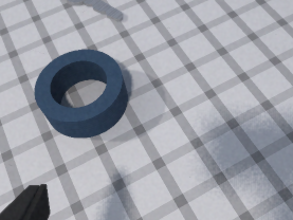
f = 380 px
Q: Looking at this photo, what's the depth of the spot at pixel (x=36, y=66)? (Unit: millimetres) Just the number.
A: 249
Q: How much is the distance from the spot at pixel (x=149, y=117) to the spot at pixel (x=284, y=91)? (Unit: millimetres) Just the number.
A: 81
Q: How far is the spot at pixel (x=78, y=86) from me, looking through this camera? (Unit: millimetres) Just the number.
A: 237
